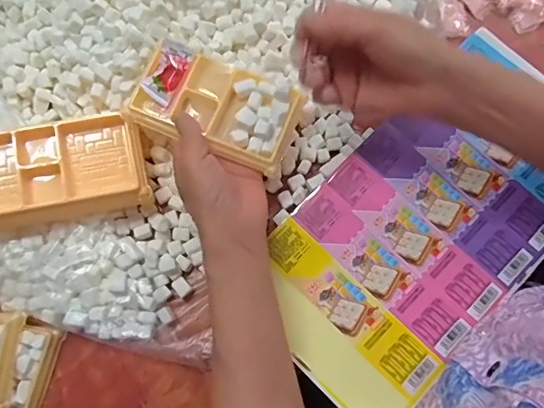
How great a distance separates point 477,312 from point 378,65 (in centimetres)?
21.5

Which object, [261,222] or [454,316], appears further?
[454,316]

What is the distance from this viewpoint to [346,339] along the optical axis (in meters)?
0.386

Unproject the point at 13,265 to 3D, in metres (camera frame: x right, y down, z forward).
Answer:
(-0.218, 0.052, 0.385)

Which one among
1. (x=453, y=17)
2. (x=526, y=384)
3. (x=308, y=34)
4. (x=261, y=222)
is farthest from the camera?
(x=453, y=17)

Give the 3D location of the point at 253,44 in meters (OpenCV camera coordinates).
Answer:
(-0.018, -0.151, 0.445)

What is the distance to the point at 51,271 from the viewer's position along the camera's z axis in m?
0.383

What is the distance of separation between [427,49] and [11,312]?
379 mm

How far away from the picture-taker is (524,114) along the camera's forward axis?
13.02 inches

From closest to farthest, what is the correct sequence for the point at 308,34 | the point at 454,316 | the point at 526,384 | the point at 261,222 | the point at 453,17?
the point at 526,384
the point at 308,34
the point at 261,222
the point at 454,316
the point at 453,17

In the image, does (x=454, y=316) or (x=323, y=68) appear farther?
(x=454, y=316)

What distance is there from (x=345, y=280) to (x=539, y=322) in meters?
0.139

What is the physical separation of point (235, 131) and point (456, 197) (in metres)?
0.199

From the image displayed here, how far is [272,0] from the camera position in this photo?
452 mm

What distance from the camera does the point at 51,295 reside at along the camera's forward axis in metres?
0.380

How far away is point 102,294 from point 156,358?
2.80 inches

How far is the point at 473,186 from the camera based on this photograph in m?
0.418

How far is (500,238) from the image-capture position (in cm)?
40.8

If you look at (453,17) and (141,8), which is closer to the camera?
(141,8)

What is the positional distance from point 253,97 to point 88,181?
0.155m

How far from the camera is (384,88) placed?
1.102 feet

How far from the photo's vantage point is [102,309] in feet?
1.277

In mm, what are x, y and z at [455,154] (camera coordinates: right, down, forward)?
(160, -43, 423)
